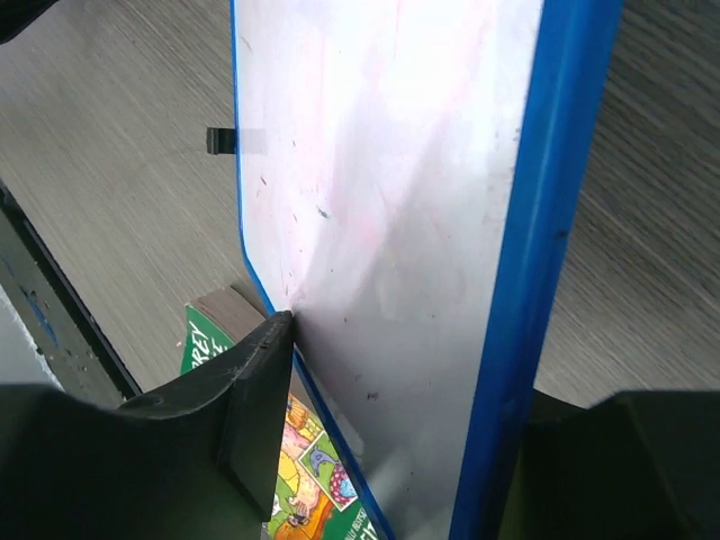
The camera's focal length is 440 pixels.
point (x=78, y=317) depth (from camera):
0.457 metres
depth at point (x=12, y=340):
0.576 metres
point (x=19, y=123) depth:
0.421 metres
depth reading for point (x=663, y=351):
0.166 metres
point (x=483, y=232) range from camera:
0.067 metres
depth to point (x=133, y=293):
0.377 metres
